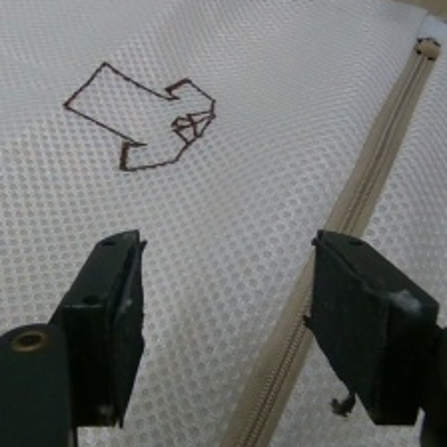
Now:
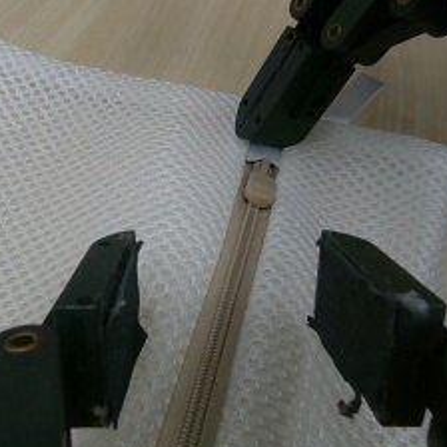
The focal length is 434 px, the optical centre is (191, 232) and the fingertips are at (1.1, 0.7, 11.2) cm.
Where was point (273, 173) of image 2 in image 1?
[435, 57]
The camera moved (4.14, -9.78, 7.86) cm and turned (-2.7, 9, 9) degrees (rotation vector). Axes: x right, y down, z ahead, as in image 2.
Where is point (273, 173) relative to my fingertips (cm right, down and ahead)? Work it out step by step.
In image 1: (435, 57)
Lens distortion: small
Without the rotation = (435, 57) rotated by (2.7, -9, -9) degrees = (327, 16)
Disparity in y = 16 - 173 = -157 px
Pixels from centre = 16 - 232 = -216 px
Depth = (focal length * move down - pixels from centre * move ahead) / disparity = (434 * (-9.78) - (-216) * 7.86) / (-157) = (-4244.52 - (-1697.76)) / (-157) = -2546.76 / (-157) = 16.2 cm
Right of the camera = (x - centre x) * depth / focal length = (273 - 191) * 16.2 / 434 = 3.1 cm
Down from the camera = (y - centre y) * depth / focal length = (173 - 232) * 16.2 / 434 = -2.2 cm
From the fingertips = (right, down, depth) - fingertips = (3.1, -2.2, 16.2) - (1.1, 0.7, 11.2) = (2.0, -2.9, 5.0) cm
Between the fingers? no
